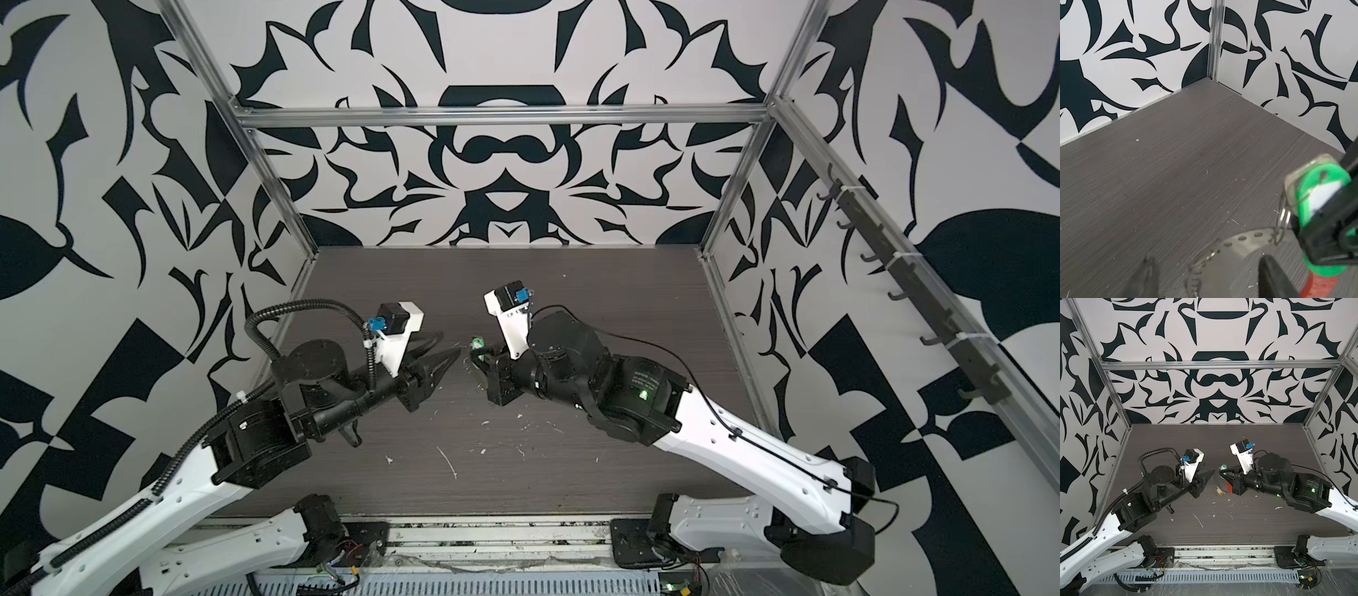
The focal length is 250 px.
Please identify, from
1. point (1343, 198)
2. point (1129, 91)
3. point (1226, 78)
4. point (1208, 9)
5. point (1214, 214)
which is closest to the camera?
point (1343, 198)

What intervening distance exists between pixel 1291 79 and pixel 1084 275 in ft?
2.346

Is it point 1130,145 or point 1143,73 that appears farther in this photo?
point 1143,73

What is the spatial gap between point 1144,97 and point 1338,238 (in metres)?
0.768

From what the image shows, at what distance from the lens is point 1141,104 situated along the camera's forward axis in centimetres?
79.6

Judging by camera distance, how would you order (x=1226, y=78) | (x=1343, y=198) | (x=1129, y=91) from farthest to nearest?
(x=1226, y=78)
(x=1129, y=91)
(x=1343, y=198)

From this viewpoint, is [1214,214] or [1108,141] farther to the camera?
[1108,141]

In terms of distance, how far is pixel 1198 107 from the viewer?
2.608ft

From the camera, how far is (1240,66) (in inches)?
34.89

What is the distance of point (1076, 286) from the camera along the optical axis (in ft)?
1.350

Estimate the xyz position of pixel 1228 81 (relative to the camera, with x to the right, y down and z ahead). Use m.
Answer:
(0.078, -0.256, 0.956)

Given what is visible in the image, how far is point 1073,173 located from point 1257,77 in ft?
2.087

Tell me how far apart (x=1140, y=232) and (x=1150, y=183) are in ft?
0.373

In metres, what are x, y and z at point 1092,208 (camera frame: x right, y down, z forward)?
(-0.240, 0.112, 0.511)

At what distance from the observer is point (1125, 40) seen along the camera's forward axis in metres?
0.653

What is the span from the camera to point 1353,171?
3.97 inches

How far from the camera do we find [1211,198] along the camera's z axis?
551 mm

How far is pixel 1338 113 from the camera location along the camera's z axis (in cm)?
71.8

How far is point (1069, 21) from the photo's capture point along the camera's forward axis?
20.99 inches

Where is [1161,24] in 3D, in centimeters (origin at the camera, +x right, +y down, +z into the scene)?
(-14.2, -35.4, 71.4)

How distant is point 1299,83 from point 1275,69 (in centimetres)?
9.3

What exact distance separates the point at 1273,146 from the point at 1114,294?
0.490 metres

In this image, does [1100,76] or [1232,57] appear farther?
[1232,57]
